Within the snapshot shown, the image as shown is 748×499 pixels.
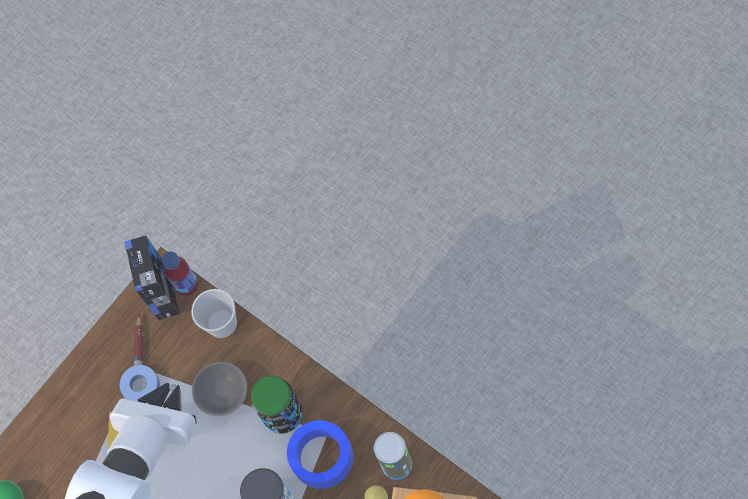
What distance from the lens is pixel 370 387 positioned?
3357mm

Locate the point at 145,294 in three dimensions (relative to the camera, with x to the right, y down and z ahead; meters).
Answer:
(-0.399, 0.078, 2.653)

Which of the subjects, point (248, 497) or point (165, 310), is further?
point (165, 310)

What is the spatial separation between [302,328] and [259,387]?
0.85 metres

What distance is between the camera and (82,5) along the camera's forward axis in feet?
12.45

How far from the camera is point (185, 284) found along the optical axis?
2.74 meters

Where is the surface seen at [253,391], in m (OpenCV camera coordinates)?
(-0.204, 0.241, 2.574)

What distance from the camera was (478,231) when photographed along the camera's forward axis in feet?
11.36

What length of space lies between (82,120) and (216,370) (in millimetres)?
1181

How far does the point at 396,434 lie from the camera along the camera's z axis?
2517 mm

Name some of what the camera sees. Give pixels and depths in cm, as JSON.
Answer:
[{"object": "jar", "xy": [276, 404], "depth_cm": 256.2}, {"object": "bottle", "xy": [179, 274], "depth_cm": 270.0}]

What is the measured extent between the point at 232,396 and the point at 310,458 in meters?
0.18

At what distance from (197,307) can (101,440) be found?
0.29m

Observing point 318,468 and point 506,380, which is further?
point 506,380

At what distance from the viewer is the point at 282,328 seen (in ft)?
11.25

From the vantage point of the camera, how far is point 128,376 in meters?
2.73

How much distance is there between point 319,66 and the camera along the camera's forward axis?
12.007ft

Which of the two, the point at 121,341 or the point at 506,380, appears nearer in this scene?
the point at 121,341
